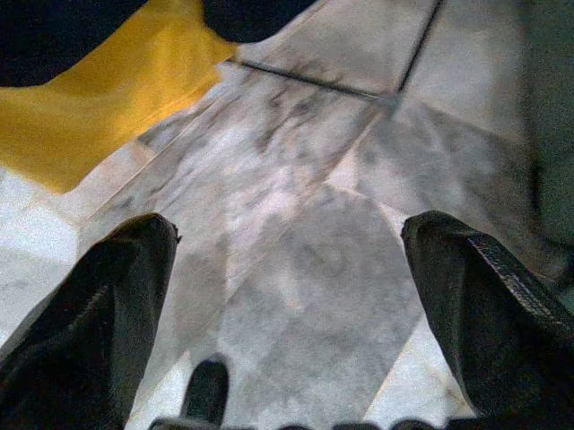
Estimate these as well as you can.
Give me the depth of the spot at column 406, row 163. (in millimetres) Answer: 821 millimetres
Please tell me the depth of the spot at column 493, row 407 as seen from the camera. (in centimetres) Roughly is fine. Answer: 6 centimetres
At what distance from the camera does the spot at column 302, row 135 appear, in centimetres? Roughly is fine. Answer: 82 centimetres
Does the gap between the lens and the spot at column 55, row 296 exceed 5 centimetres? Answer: yes
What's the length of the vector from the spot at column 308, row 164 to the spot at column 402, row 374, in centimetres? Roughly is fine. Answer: 45 centimetres
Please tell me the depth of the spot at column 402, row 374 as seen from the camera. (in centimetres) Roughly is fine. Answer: 66 centimetres
